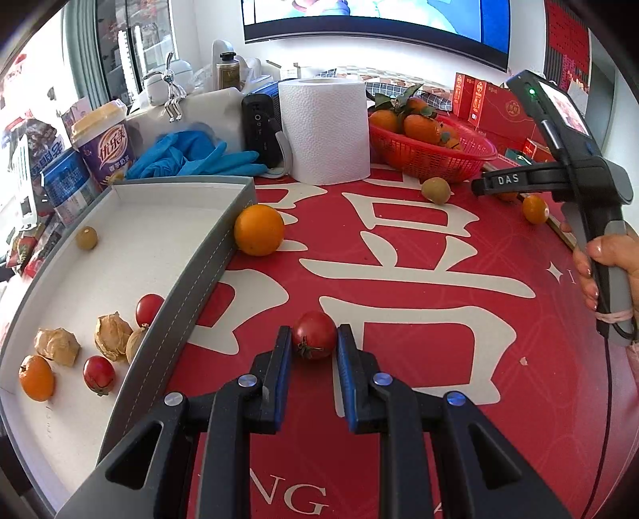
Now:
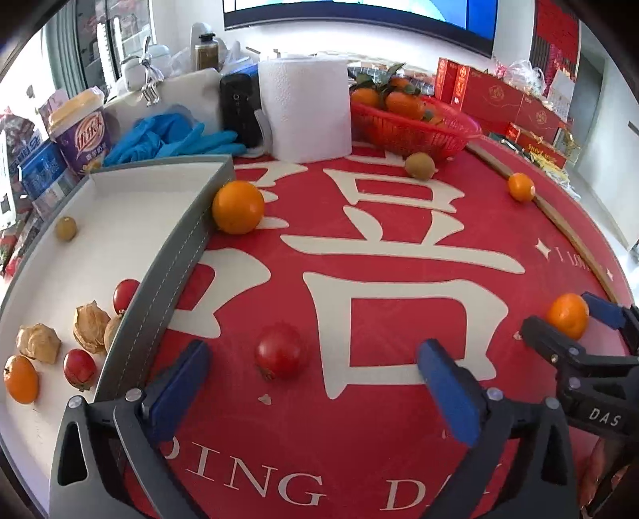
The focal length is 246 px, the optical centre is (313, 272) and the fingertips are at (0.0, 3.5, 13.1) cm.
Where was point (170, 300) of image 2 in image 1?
[192, 316]
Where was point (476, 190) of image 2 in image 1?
[491, 213]
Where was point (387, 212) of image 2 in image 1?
[402, 238]
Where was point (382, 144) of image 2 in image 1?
[399, 167]
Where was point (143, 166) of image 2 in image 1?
[166, 182]
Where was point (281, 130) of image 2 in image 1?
[301, 152]
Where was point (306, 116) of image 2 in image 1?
[326, 140]
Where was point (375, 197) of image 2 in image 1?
[391, 222]
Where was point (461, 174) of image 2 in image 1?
[476, 197]
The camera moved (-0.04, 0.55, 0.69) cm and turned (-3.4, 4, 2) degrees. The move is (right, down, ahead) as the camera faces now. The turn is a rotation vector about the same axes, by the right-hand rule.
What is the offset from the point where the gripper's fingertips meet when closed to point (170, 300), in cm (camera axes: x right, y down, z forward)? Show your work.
In image 1: (192, 316)
Lens distortion: too large to triangulate
Depth ≈ 11.9 cm
Right of the camera ≈ -7.9 cm
Down from the camera ≈ 1.5 cm
From the fingertips = (right, down, depth) - fingertips = (-7.9, 1.5, 11.9) - (0.0, 3.5, 13.1) = (-7.9, -2.0, -1.2) cm
Is that point where the fingertips would close? no
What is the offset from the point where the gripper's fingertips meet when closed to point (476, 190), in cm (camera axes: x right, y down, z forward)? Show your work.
In image 1: (491, 213)
Lens distortion: too large to triangulate
Depth ≈ 20.0 cm
Right of the camera ≈ 16.6 cm
Down from the camera ≈ -8.4 cm
From the fingertips = (right, down, depth) - fingertips = (16.6, -8.4, 20.0) - (0.0, 3.5, 13.1) = (16.6, -11.9, 6.9) cm
Is that point where the fingertips would close? no
